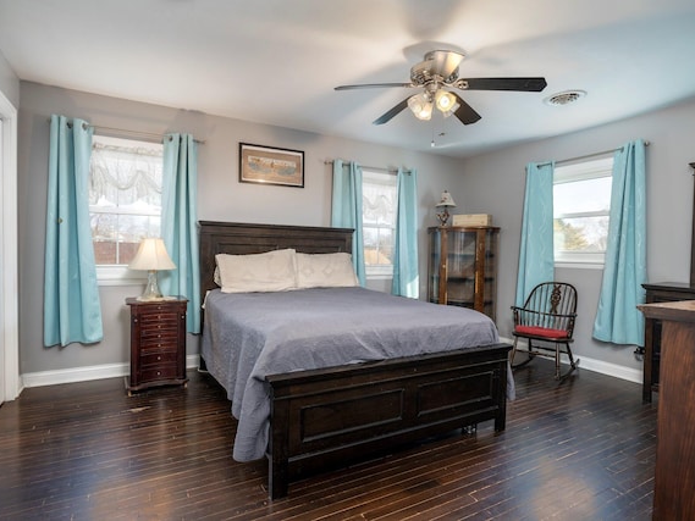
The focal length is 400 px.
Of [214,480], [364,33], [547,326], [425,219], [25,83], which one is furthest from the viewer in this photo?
[425,219]

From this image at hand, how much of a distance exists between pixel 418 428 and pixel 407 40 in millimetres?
2353

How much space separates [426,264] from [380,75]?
291 centimetres

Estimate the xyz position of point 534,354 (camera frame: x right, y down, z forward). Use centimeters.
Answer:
(198, 99, 423)

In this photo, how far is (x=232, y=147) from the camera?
4085 millimetres

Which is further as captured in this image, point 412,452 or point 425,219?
point 425,219

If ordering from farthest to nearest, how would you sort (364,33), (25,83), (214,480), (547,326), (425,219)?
(425,219) → (547,326) → (25,83) → (364,33) → (214,480)

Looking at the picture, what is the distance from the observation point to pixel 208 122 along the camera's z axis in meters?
3.96

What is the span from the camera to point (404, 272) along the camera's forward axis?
4.92 meters

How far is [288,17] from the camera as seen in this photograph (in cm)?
227

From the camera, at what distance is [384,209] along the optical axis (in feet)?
16.6

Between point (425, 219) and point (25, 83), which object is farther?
point (425, 219)

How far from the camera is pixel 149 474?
2067 millimetres

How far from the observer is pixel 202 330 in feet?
12.6

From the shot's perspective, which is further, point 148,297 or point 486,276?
point 486,276

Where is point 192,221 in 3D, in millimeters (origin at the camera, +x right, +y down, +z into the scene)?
(-1479, -373, 3777)

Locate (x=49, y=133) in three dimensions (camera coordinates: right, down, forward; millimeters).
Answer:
(-2480, -1057, 3283)

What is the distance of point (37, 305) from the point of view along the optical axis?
3.32 metres

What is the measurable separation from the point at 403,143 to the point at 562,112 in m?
1.75

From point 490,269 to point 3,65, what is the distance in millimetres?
5021

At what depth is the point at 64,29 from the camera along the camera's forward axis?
2424mm

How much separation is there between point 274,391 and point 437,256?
371cm

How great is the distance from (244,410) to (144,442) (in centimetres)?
96
